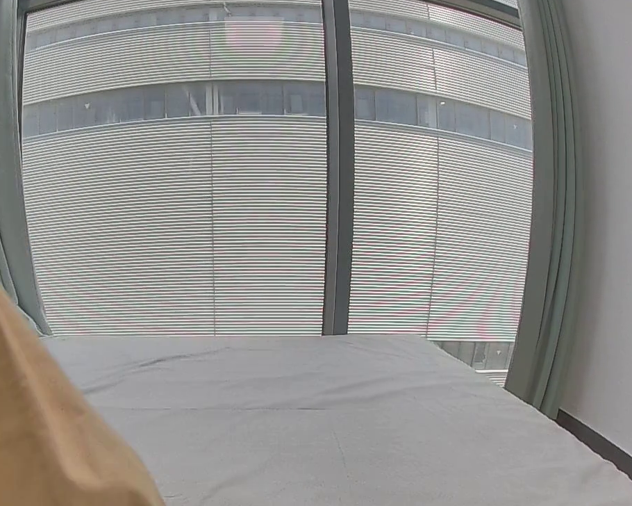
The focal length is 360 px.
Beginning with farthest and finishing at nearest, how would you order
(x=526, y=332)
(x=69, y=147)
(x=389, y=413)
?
1. (x=526, y=332)
2. (x=69, y=147)
3. (x=389, y=413)

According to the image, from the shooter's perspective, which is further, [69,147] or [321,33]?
[321,33]

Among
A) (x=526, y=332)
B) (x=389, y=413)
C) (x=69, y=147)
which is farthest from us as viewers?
(x=526, y=332)

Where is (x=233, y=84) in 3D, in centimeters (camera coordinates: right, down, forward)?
(-31.5, -72.7, 150.8)

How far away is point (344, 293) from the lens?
151.2 centimetres

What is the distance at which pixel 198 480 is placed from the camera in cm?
45.1

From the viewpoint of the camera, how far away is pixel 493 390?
956 millimetres

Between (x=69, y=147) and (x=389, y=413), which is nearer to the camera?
(x=389, y=413)

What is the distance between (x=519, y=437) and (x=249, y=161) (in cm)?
133.3

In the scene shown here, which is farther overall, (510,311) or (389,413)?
(510,311)

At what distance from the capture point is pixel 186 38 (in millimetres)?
1462

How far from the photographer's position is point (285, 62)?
1.567 m

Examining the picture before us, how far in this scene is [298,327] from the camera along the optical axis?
1.580 m

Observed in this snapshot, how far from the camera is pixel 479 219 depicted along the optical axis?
1636 mm

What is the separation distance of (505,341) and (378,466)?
139.1 cm

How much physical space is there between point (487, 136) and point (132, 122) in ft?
5.000

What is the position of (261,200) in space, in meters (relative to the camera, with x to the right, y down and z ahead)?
(-0.221, -0.223, 1.534)

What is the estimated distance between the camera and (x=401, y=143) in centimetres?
156.9

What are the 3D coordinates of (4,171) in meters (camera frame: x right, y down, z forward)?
(-1.197, -0.417, 1.134)

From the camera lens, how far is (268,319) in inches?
60.72

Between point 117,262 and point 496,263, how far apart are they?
1675mm

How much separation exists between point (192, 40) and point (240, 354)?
1339 mm

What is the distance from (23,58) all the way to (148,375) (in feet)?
5.193
